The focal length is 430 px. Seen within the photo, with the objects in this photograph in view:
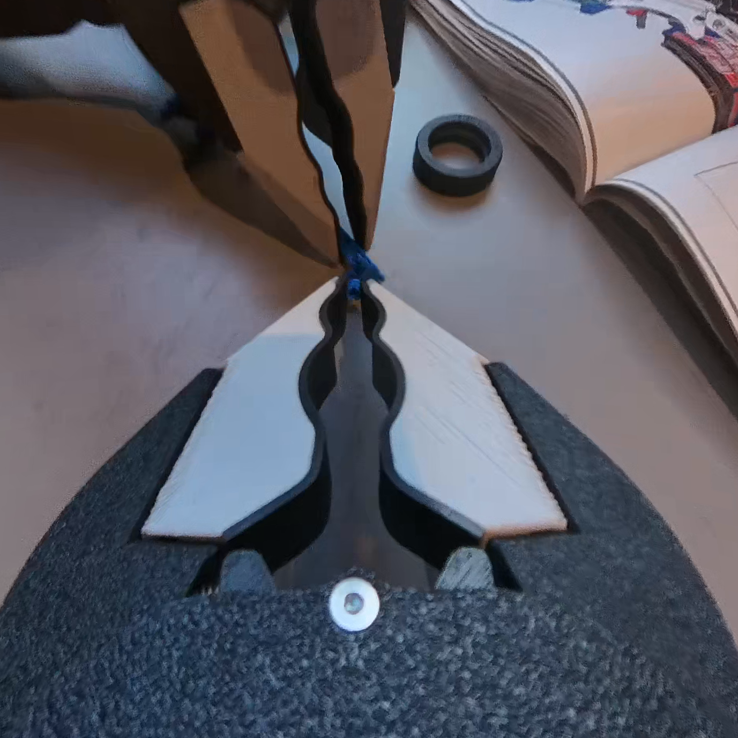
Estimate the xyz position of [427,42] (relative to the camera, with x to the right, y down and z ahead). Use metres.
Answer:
(0.035, -0.199, 0.243)

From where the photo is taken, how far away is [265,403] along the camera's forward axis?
0.284 ft

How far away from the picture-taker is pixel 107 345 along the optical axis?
177mm

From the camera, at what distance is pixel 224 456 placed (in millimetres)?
76

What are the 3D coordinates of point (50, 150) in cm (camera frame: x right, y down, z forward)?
(-16.4, -11.3, 20.7)

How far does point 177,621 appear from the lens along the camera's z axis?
52 mm

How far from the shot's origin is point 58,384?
17.1cm

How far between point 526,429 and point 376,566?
97 mm

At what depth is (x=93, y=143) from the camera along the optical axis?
20.9 cm

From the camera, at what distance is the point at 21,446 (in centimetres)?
16.4

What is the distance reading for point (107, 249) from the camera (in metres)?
0.19

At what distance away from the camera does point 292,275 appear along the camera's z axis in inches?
7.53

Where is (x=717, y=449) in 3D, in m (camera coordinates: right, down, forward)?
(0.135, 0.030, 0.176)

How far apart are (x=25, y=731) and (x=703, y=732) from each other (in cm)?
6.6

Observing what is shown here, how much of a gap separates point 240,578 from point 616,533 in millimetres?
54

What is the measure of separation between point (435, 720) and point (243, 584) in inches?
1.07
